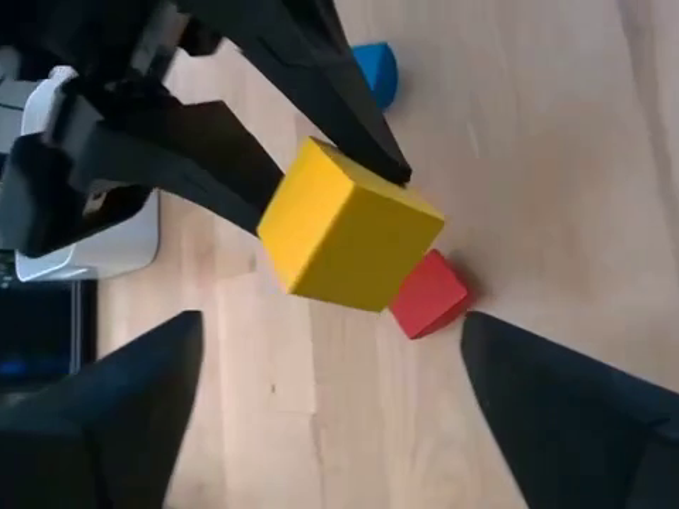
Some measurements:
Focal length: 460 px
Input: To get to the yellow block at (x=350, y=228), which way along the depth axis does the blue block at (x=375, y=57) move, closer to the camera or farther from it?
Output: closer
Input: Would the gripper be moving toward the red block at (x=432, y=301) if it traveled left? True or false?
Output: false
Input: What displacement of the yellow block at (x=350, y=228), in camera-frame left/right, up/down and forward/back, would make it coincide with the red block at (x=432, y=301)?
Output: right: 5.6 centimetres, down: 2.7 centimetres, forward: 12.2 centimetres
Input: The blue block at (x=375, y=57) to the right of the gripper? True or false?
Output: true
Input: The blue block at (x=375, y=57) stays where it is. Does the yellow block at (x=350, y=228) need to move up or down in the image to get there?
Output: up
